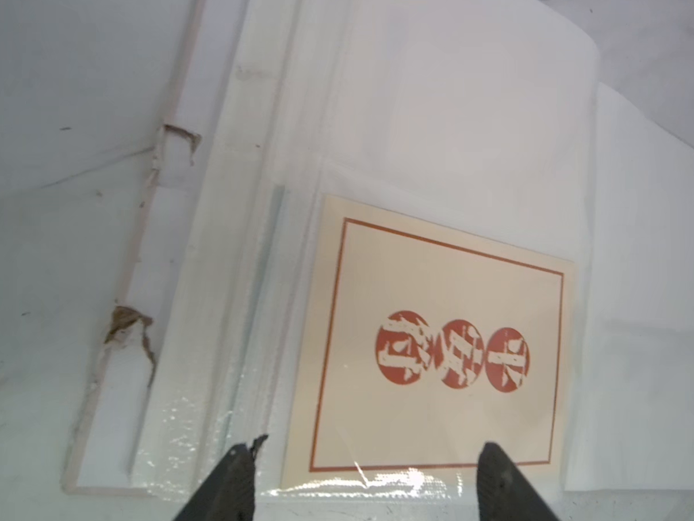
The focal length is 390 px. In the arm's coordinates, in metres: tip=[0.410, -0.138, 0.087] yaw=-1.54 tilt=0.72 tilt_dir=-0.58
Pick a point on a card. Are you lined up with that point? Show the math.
Card: at (433, 370)
Spot straight below the gripper: (278, 394)
Offset right in the picture ≈ 0.074 m
Offset up in the picture ≈ 0.002 m
Picture right, in the arm's axes = (cos(yaw), sin(yaw)) = (cos(-1.54), sin(-1.54)) = (0.031, -1.000)
Picture up, in the arm's axes = (-sin(yaw), cos(yaw)) = (1.000, 0.031)
Move = offset right × picture right + offset up × picture up = 0.074 × (0.031, -1.000) + 0.002 × (1.000, 0.031) = (0.004, -0.074) m
Goal = tip + move = (0.410, -0.138) + (0.004, -0.074) = (0.414, -0.212) m
Distance to move = √(0.004² + (-0.074)²) = 0.074 m
Lined up (within 0.02 m)? 0.074 ≥ 0.02, so no
